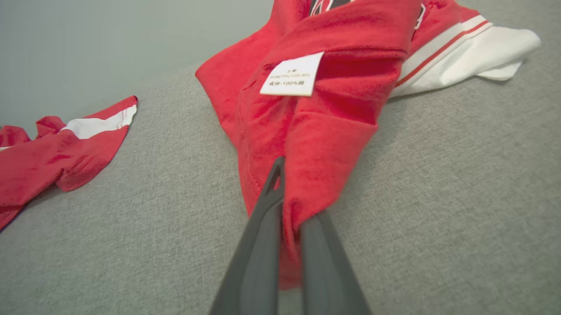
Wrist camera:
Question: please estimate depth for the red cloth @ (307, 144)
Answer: 9.2 centimeters or so.

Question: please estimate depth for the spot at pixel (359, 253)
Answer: 11.0 centimeters or so.

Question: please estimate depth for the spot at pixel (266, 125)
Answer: 11.5 centimeters or so.

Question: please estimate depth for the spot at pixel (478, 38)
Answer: 19.0 centimeters or so.

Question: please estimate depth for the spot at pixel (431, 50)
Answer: 16.1 centimeters or so.

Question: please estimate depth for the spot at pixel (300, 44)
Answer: 11.9 centimeters or so.

